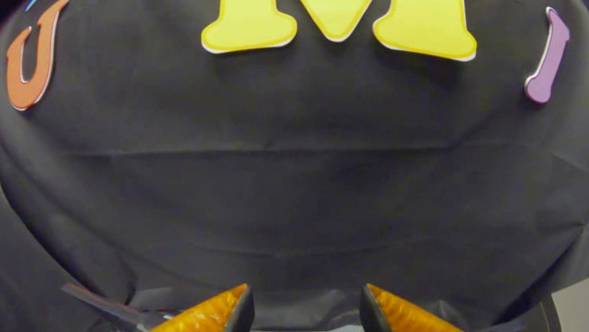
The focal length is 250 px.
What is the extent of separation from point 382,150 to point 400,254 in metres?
0.326

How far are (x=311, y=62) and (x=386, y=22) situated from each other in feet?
0.388

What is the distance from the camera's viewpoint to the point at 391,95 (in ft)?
1.043

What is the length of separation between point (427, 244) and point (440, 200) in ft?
0.510

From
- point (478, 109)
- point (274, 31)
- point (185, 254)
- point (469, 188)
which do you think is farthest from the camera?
point (185, 254)

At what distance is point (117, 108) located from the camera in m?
0.321

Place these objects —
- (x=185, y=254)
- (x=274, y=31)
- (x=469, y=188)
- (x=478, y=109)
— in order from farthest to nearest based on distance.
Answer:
(x=185, y=254)
(x=469, y=188)
(x=478, y=109)
(x=274, y=31)

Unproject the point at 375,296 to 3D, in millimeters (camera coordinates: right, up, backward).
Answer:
(47, -88, -123)

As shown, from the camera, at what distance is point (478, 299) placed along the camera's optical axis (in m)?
0.570

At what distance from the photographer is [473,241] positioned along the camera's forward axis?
486 millimetres

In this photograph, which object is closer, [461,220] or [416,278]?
[461,220]

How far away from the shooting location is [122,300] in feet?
2.170

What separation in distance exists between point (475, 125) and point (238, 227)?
495mm

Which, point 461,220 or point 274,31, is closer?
point 274,31

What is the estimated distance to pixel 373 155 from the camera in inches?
14.82

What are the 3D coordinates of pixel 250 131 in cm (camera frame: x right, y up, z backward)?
(-6.5, 5.7, -35.7)

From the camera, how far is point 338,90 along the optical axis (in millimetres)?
318

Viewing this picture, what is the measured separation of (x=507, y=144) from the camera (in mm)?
347

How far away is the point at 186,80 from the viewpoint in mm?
306

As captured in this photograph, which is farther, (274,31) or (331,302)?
(331,302)

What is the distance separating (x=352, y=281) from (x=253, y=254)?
0.284 metres

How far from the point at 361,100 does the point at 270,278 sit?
1.732ft

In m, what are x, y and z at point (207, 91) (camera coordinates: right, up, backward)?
(-0.121, 0.120, -0.318)
